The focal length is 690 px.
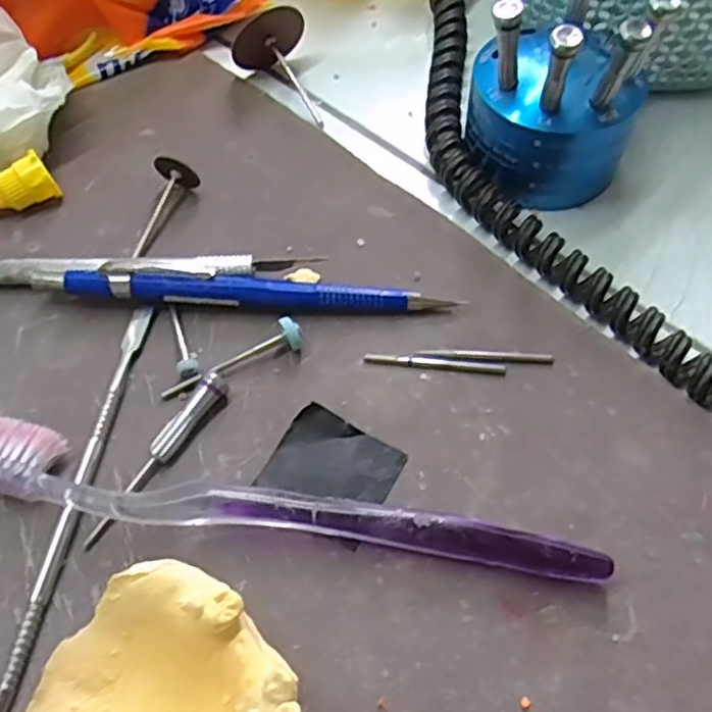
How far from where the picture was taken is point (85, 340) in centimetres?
22.6

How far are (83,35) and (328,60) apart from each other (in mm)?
104

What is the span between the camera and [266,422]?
20.8 centimetres

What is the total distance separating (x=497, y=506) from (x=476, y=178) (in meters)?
0.120

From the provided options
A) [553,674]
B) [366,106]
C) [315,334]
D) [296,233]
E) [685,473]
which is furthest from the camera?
[366,106]

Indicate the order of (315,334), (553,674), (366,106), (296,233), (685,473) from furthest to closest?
(366,106), (296,233), (315,334), (685,473), (553,674)

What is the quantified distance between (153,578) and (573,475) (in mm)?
117

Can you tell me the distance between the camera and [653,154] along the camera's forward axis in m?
0.268

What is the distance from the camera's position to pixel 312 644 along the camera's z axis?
175 mm

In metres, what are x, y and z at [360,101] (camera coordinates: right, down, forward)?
(0.002, -0.107, 0.289)

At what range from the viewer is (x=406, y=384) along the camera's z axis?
214mm

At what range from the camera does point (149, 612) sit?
16.3 cm

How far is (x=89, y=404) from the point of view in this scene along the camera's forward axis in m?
0.212

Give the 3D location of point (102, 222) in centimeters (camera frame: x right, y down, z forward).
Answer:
(-9.3, -4.9, 25.3)

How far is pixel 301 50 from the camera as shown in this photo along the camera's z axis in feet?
1.010

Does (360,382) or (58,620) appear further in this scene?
(360,382)

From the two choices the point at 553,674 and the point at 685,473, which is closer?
the point at 553,674

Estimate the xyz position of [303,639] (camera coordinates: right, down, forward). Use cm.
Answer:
(-1.3, 7.2, 17.6)

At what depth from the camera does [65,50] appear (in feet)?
0.946

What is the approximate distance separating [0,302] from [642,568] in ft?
0.708

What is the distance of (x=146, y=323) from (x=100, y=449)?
0.044 metres

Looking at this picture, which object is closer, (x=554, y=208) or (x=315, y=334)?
(x=315, y=334)
